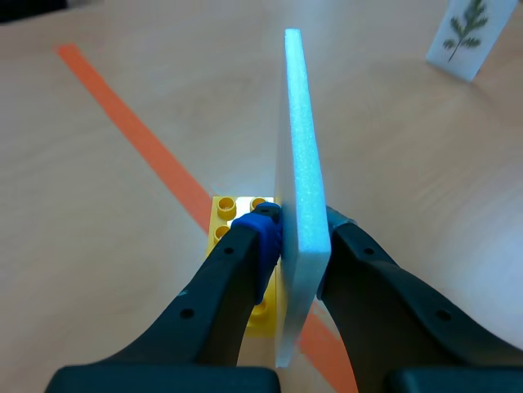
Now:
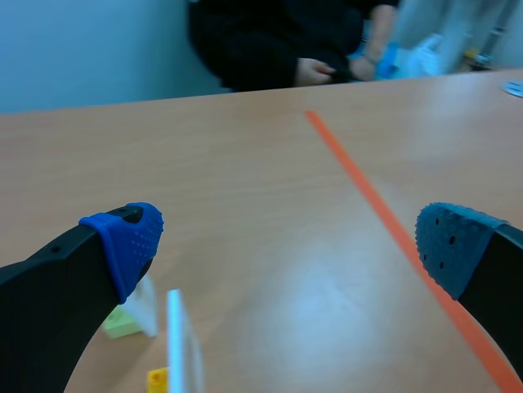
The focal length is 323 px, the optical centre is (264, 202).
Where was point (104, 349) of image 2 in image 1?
out of view
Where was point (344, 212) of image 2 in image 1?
[125, 185]
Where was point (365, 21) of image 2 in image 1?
out of view
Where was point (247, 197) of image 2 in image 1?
out of view
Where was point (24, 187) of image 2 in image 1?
out of view
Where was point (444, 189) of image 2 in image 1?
[278, 106]
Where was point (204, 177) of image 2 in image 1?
out of view
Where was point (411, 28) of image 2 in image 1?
out of view
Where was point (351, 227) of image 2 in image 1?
[137, 207]
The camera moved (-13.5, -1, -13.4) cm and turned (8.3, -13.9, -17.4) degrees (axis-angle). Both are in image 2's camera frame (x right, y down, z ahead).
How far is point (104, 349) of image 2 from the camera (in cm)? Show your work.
In image 1: out of view, so can't triangulate
Estimated depth ≈ 26.5 cm
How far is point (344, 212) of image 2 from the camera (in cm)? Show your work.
In image 1: (125, 185)
Lens distortion: small
Corrected for the turn = (125, 185) rotated by (-8.3, 13.9, 17.4) degrees = (214, 204)
Parallax in x = 214 - 344 = -130 px
Pixels from centre = 214 - 264 = -50 px
Depth = (focal length * move right - pixels from centre * move ahead) / parallax = (323 * (-13.5) - (-50) * (-13.4)) / (-130) = (-4360.5 - 670) / (-130) = -5030.5 / (-130) = 38.7 cm
